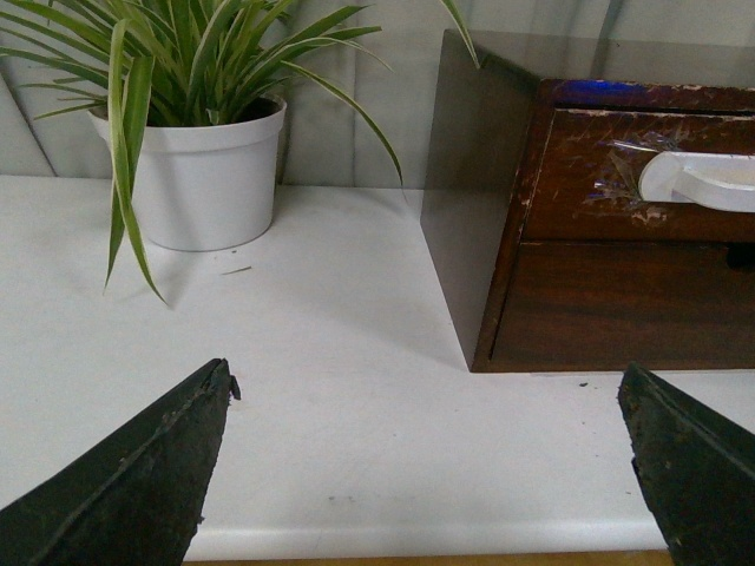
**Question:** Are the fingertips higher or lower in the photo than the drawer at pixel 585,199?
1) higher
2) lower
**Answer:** 2) lower

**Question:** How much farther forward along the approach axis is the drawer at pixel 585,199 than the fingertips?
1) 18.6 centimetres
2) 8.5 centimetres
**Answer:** 1) 18.6 centimetres

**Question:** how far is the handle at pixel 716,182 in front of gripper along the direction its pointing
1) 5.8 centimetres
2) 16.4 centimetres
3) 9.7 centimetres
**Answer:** 2) 16.4 centimetres

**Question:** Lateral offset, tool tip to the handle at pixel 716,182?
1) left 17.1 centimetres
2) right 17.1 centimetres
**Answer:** 2) right 17.1 centimetres

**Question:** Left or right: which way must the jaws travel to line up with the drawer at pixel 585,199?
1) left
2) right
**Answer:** 2) right

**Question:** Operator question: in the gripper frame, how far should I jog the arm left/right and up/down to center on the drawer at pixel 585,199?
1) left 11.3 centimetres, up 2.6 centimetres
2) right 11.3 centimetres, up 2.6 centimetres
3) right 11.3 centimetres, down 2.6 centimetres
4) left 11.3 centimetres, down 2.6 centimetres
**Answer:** 3) right 11.3 centimetres, down 2.6 centimetres

